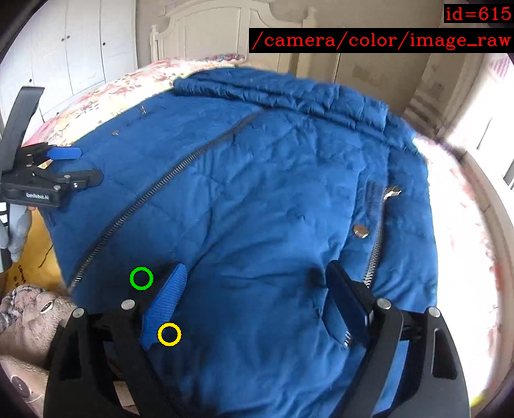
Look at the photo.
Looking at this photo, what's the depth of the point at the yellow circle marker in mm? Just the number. 88
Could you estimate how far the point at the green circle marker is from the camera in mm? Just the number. 106
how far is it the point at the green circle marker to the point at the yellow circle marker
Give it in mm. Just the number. 40
